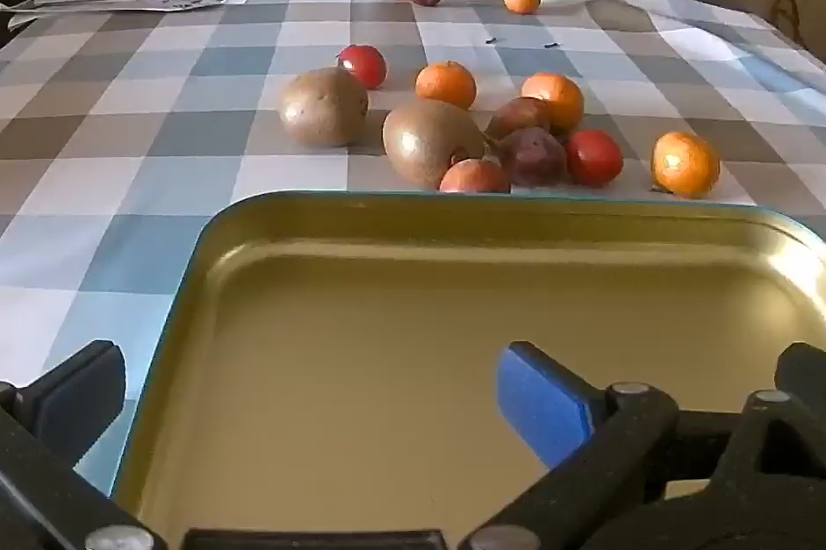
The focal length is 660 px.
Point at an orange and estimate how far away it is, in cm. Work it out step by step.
Position in the image: (448, 82)
Opposite edges: (419, 74), (476, 90)
Apparent size = sqrt((476 - 419)**2 + (90 - 74)**2) = 59 px
Real size ~ 4.1 cm
Distance = focal length * real size / apparent size = 660 * 4.1 / 59 = 45.9 cm
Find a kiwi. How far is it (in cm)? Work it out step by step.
Position in the image: (429, 138)
Opposite edges: (391, 165), (467, 113)
Apparent size = sqrt((467 - 391)**2 + (165 - 113)**2) = 92 px
Real size ~ 5.2 cm
Distance = focal length * real size / apparent size = 660 * 5.2 / 92 = 37.3 cm
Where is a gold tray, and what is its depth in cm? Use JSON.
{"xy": [321, 387], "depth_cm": 25.4}
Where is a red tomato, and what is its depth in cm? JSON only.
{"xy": [595, 158], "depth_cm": 35.6}
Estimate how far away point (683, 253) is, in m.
0.308
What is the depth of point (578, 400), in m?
0.095
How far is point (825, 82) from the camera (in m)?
0.516
